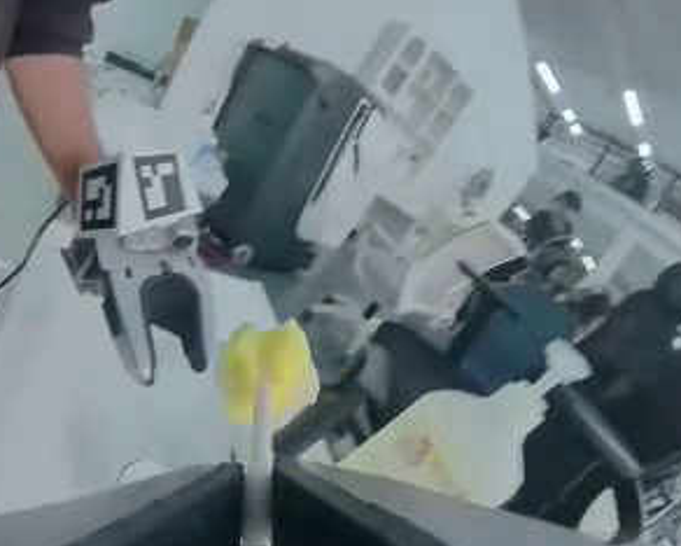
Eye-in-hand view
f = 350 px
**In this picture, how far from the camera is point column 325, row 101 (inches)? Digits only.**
57.2

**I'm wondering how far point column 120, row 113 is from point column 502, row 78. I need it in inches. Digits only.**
144.3

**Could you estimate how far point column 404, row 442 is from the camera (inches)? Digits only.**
10.5

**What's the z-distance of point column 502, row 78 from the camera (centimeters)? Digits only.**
335.3

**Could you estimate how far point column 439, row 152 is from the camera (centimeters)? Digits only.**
342.3

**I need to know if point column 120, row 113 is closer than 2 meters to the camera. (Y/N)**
Y

